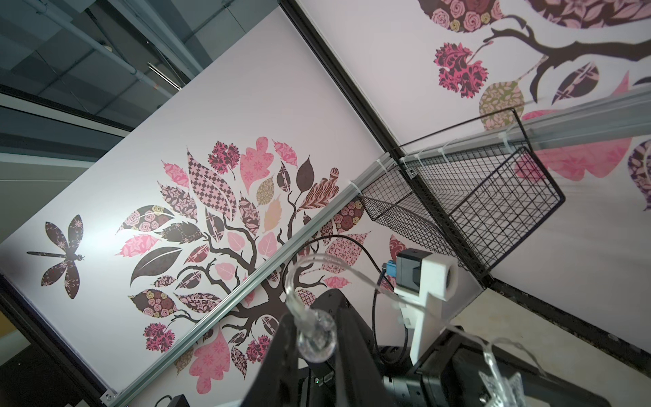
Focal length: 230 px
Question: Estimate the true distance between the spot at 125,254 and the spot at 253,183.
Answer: approximately 39.3 centimetres

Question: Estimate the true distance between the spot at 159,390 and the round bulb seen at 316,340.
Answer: approximately 87.8 centimetres

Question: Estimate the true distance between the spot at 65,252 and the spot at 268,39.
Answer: approximately 76.8 centimetres

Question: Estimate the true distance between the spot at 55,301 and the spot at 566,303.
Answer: approximately 124.2 centimetres

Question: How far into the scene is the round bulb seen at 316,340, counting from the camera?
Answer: approximately 8.0 centimetres

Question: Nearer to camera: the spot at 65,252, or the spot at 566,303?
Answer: the spot at 566,303

